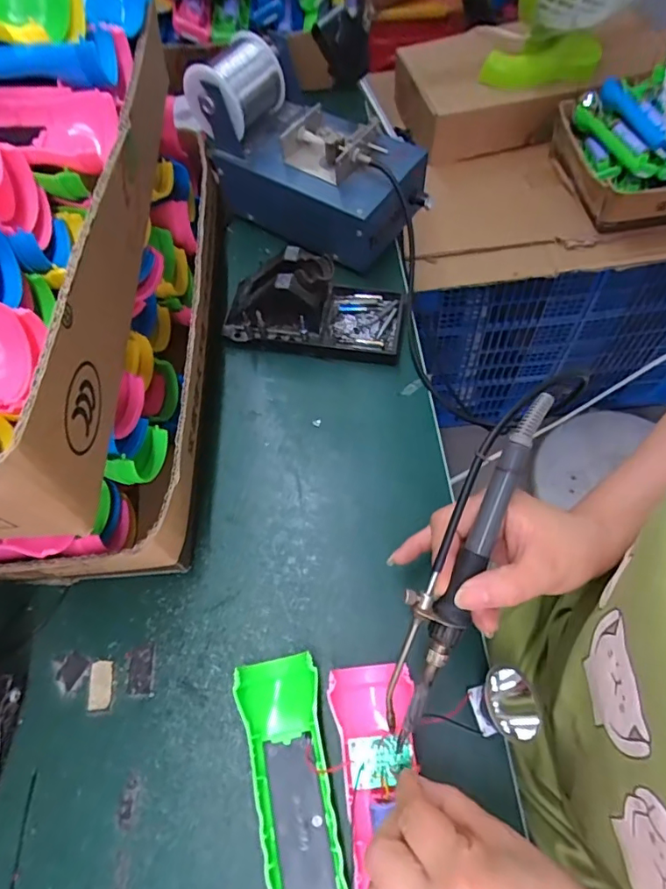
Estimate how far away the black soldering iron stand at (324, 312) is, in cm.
44.7
